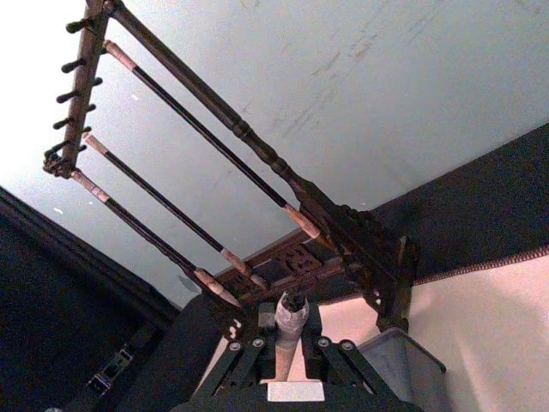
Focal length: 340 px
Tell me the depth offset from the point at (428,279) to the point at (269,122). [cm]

Approximately 15.8 centimetres.

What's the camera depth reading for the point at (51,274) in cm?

Approximately 98.1 centimetres.

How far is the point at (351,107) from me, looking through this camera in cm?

Approximately 38.7 centimetres.

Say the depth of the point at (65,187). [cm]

Approximately 83.9 centimetres.

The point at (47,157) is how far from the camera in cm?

Approximately 41.7 centimetres.

